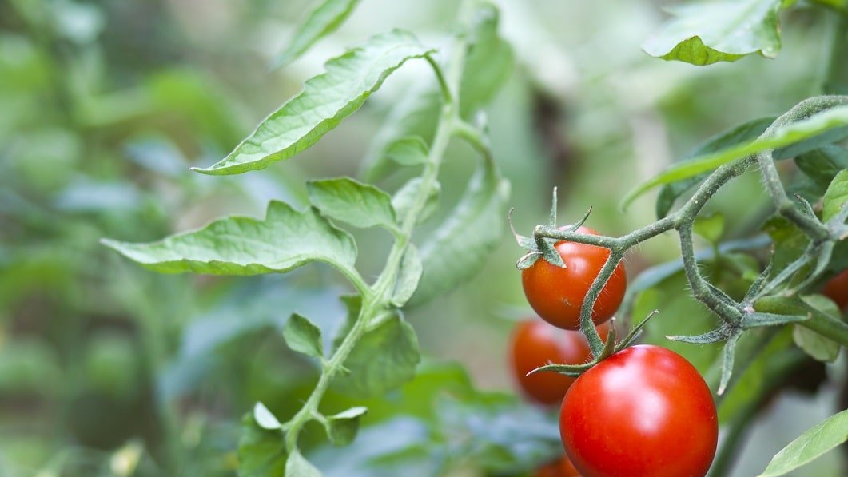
Question: How long do you think the serrated leaf at pixel column 248, row 244 is? (in cm) Leave out the unit.
Answer: 5.3

Question: From end to end, how long is the tomato calyx at pixel column 603, row 354? (in cm) Leave out the unit.
Answer: 3.0

Question: Please tell me the depth of the green leaf at pixel column 762, row 144 as seen from the camera. (in cm) Leave out the unit.
Answer: 22.3

Question: How much distance lies between the tomato calyx at pixel column 603, row 354 and the serrated leaf at pixel column 248, row 244, point to point? (in cm) Leave out the unit.
Answer: 8.0

